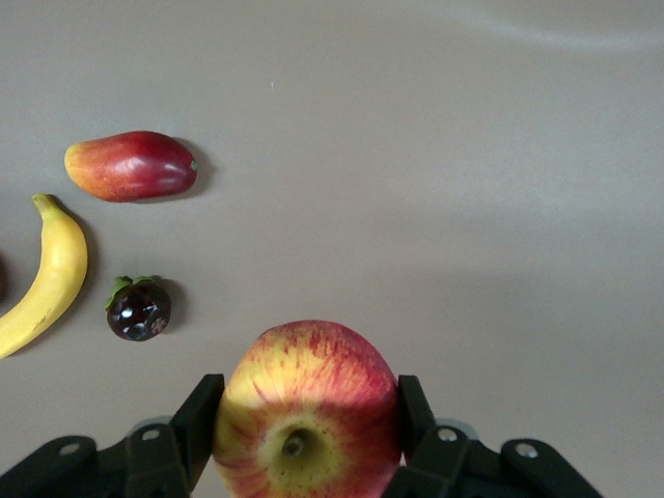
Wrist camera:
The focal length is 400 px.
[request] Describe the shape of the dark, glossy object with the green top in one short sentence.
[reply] It is round, like a small ball.
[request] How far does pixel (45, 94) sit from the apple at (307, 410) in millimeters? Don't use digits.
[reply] Four hundred forty-eight millimetres.
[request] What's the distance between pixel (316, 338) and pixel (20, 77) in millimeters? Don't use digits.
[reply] Four hundred fifty-three millimetres.
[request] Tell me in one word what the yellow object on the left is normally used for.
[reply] Eating
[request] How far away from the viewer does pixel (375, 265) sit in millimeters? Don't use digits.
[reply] Four hundred forty-one millimetres.
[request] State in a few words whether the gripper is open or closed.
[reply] Open, around an apple
